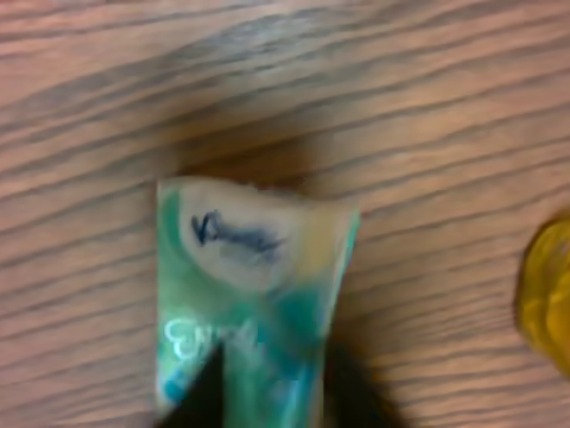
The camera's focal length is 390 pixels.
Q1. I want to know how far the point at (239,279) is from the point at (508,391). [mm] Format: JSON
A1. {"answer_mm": 132}

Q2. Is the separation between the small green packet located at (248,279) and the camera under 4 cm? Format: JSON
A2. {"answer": false}

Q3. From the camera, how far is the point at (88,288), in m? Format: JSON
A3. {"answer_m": 0.126}

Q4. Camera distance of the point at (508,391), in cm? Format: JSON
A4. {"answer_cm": 15.3}

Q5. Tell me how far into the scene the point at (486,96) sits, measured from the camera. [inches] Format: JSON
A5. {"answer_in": 4.9}

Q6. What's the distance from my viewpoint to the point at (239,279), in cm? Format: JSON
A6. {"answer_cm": 9.0}

